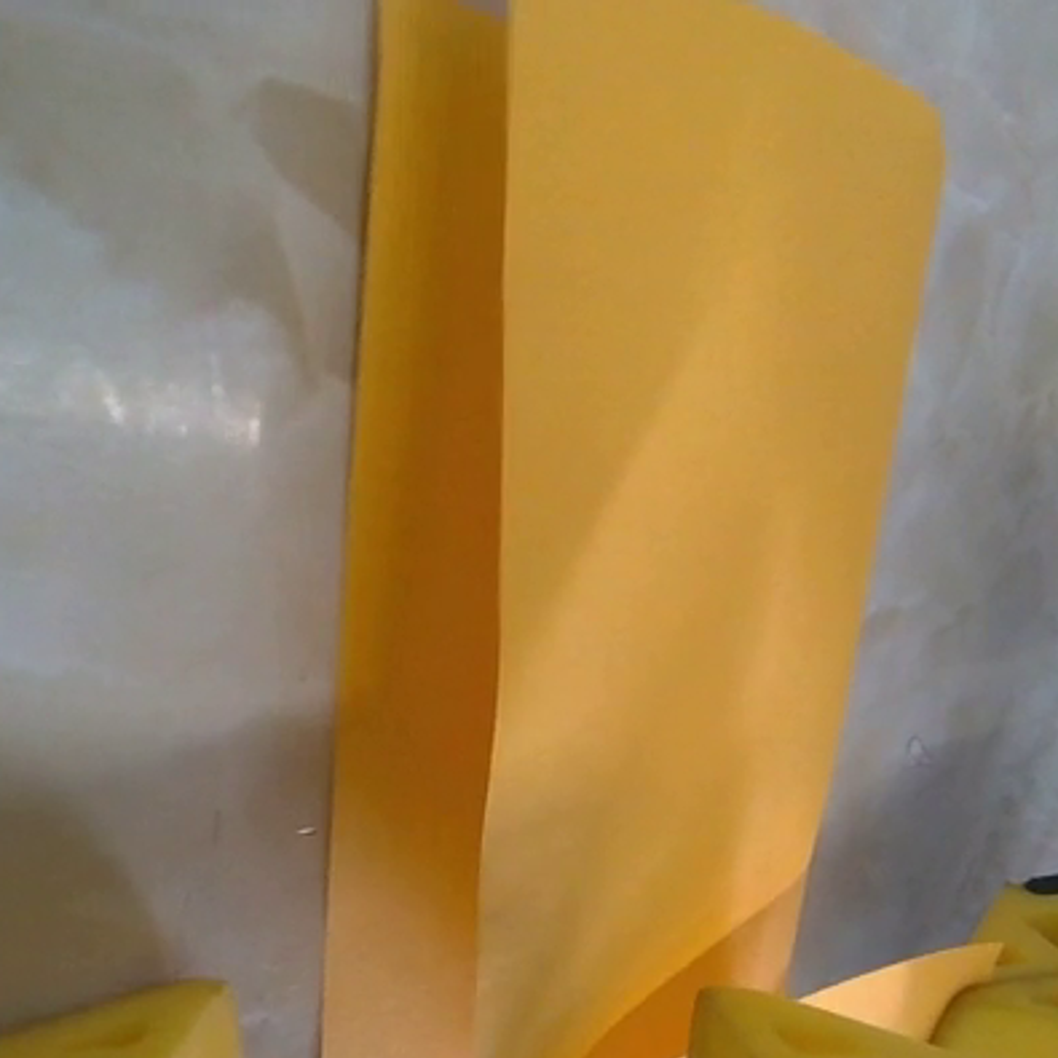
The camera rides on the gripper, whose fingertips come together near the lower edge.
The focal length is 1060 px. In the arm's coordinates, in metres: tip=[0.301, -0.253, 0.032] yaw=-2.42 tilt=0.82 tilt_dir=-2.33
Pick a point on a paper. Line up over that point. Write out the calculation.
Paper: pixel (649, 220)
Where the gripper would land: (409, 998)
Offset right in the image ~ 0.032 m
Offset up in the image ~ 0.068 m
Image right, in the arm's axes = (cos(yaw), sin(yaw)) = (cos(-2.42), sin(-2.42)) = (-0.751, -0.661)
Image up, in the arm's axes = (-sin(yaw), cos(yaw)) = (0.661, -0.751)
Move = offset right * image right + offset up * image up = 0.032 * (-0.751, -0.661) + 0.068 * (0.661, -0.751) = (0.021, -0.072) m
Target = tip + move = (0.301, -0.253) + (0.021, -0.072) = (0.322, -0.325) m
Distance to move = sqrt(0.021**2 + (-0.072)**2) = 0.075 m
Lined up already (within 0.02 m)? 0.075 >= 0.02, so no
